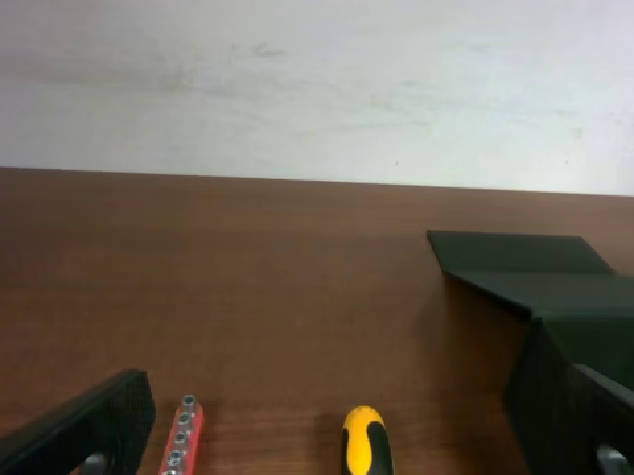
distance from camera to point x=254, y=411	29.1 centimetres
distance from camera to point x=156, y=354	33.4 centimetres
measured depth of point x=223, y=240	47.8 centimetres
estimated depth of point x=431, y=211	56.7 centimetres
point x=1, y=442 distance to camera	6.8 centimetres
